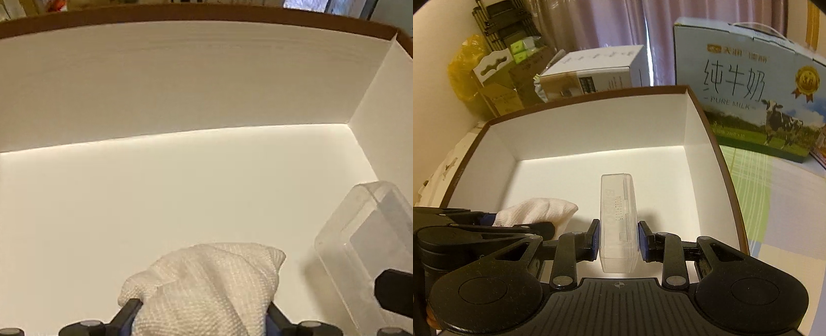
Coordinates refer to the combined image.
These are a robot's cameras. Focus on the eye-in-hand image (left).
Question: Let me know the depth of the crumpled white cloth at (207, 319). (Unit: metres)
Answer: That's 0.113 metres.

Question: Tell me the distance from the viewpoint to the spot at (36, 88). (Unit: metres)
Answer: Roughly 0.234 metres.

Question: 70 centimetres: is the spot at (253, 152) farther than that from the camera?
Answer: no

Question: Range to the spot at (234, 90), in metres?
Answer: I'd say 0.283 metres.

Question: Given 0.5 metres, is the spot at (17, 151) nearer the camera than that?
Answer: yes

